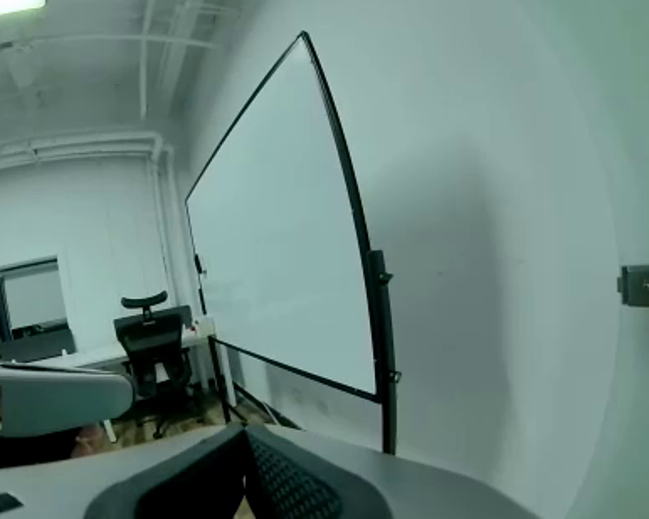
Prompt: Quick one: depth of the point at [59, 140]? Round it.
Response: ~60 in.

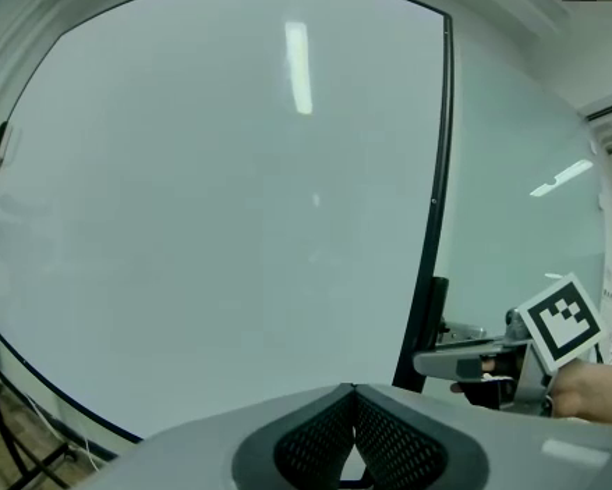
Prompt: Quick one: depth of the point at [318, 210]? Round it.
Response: ~12 in.

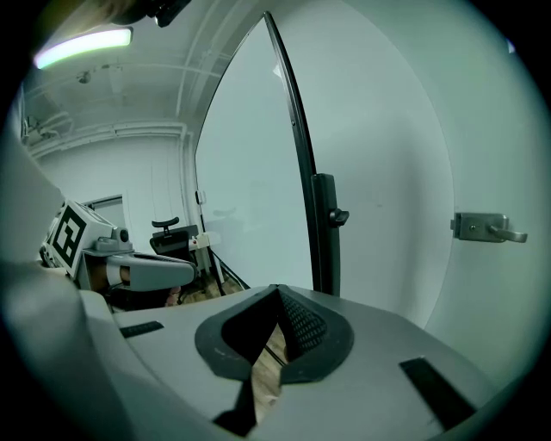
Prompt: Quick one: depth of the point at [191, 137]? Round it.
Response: ~82 in.

